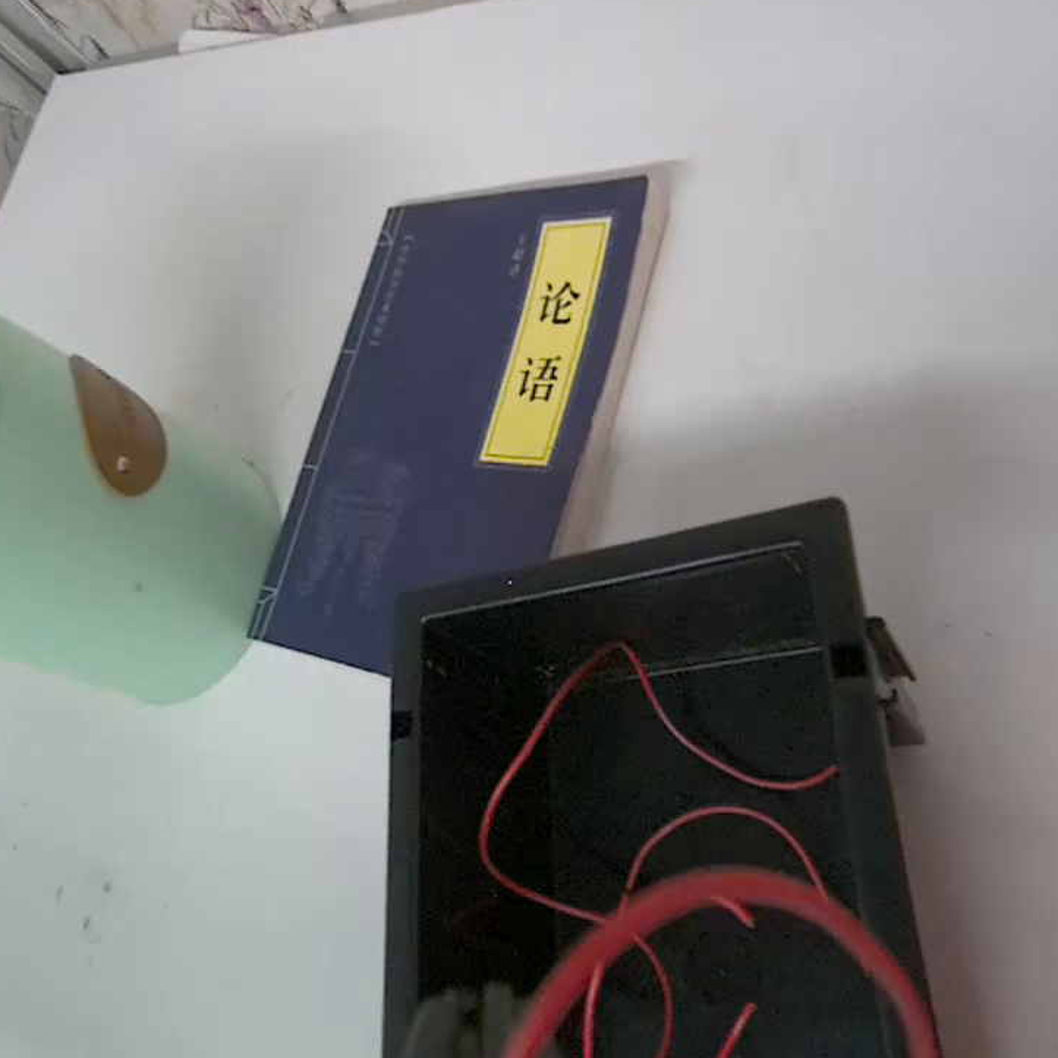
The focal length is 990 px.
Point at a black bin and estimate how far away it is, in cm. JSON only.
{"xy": [740, 598], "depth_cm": 24.8}
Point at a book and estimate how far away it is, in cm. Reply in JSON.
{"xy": [447, 482], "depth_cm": 36.2}
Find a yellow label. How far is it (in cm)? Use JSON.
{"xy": [575, 245], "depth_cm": 36.5}
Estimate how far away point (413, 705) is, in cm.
25.5
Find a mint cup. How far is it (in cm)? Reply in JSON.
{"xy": [57, 538], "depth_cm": 31.9}
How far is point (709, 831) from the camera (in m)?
0.280
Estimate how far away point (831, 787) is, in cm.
26.8
